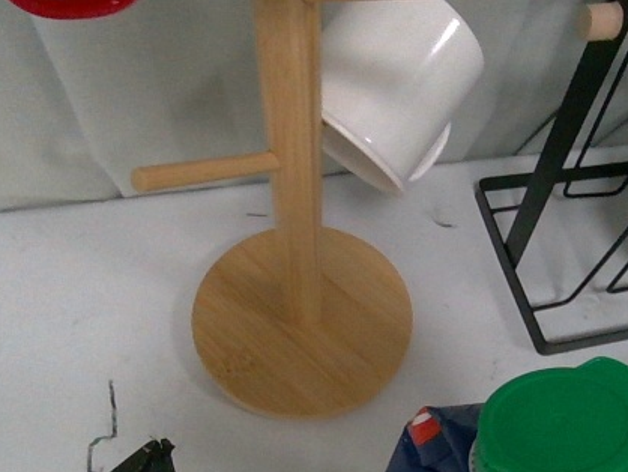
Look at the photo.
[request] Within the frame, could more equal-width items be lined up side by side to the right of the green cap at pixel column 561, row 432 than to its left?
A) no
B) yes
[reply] A
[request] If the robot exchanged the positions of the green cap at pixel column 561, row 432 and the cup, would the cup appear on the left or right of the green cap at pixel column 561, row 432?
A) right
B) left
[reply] A
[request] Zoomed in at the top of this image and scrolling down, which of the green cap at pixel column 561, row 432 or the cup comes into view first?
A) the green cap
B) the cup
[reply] B
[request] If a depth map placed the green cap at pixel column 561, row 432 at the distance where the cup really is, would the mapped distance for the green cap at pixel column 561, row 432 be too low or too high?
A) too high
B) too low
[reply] A
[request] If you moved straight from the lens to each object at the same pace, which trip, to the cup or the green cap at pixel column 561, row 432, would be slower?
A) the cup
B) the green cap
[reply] A
